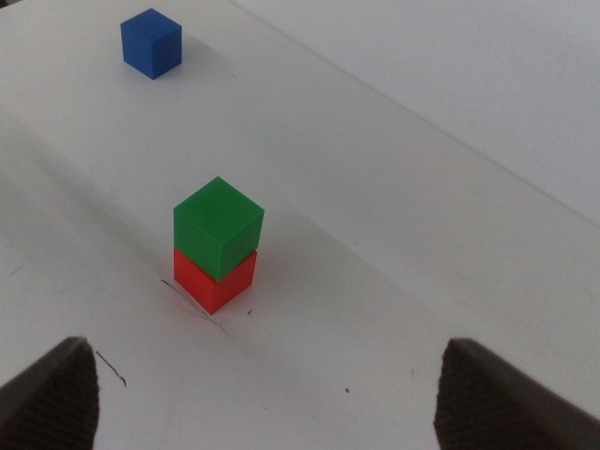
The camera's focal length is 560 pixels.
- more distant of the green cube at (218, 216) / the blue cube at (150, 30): the blue cube
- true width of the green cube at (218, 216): 7 cm
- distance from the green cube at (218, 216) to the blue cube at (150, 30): 32 cm
